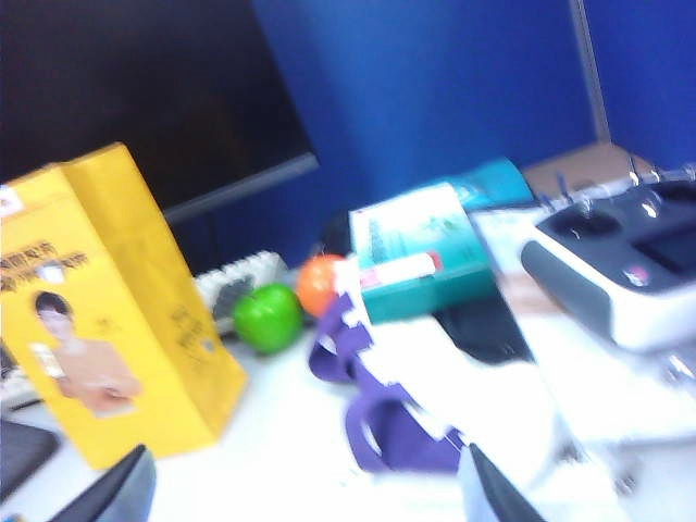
Q: Project the fingertip-to-bag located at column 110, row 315 vector onto the approach axis: how long is it (millimeters)?
A: 263 millimeters ahead.
Q: To get my fingers lined up with the bag, which way and how far do I move sideways (millimeters)?
A: About 200 millimeters to the left.
